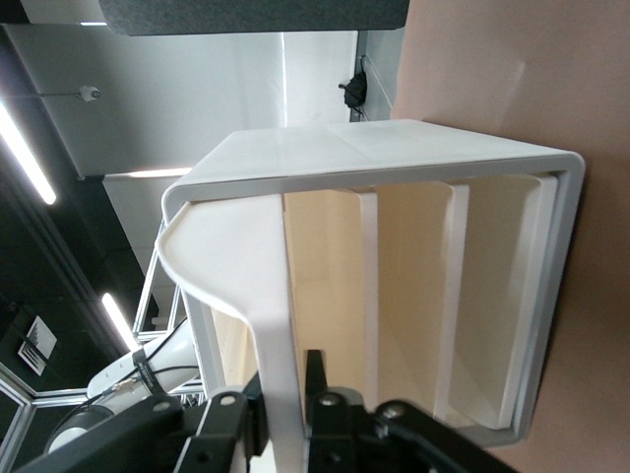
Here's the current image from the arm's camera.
| the white drawer at x=246, y=266 depth estimate | 15.2cm |
| point x=329, y=183 depth estimate | 25.5cm |
| point x=283, y=377 depth estimate | 12.3cm |
| point x=605, y=58 depth estimate | 25.3cm |
